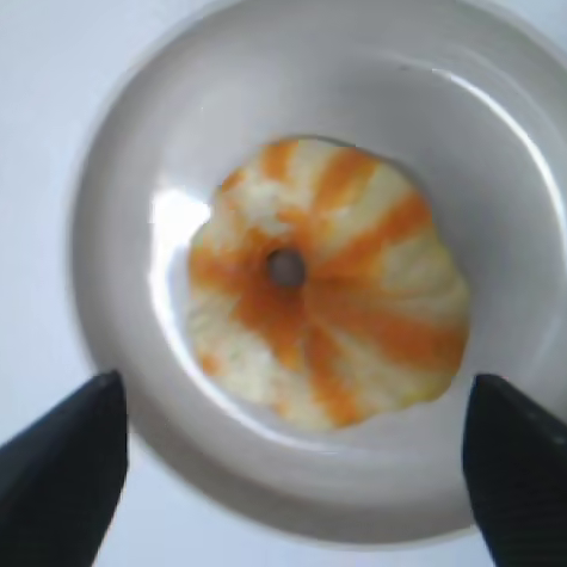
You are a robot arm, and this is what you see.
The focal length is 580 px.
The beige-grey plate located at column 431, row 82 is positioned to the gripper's right.
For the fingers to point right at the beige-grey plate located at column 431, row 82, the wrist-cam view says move up.
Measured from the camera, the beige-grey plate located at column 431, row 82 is 22 centimetres away.
